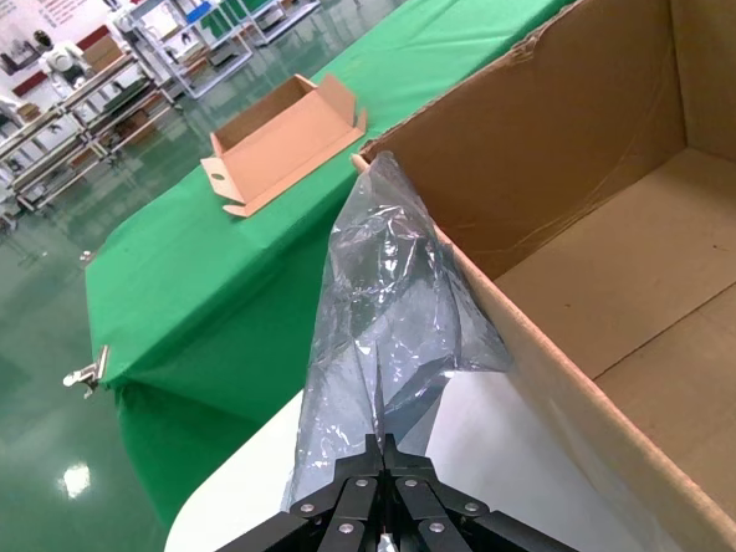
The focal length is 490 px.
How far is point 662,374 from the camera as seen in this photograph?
283 millimetres

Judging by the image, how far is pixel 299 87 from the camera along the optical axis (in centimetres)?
107.6

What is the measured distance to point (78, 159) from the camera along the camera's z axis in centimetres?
632.2

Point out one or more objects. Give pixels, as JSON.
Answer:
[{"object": "packaging", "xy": [384, 336]}]

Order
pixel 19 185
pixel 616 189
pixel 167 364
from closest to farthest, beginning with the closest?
pixel 616 189, pixel 167 364, pixel 19 185

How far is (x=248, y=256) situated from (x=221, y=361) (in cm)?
15.6

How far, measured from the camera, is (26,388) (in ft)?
9.09

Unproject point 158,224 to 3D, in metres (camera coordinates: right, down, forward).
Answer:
(-0.439, -0.108, 1.014)

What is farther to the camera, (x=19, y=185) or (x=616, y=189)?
(x=19, y=185)

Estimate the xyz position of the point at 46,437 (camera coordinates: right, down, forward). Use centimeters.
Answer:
(-150.9, 75.6, 225.4)

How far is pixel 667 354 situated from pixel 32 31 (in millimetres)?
8554

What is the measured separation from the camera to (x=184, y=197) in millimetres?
1048

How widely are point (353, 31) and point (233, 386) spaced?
16.871ft

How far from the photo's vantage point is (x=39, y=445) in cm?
223.0

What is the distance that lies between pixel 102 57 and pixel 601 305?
23.708 ft

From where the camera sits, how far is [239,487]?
0.40 m

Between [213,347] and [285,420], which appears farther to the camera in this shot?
[213,347]

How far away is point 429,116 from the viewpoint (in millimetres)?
310
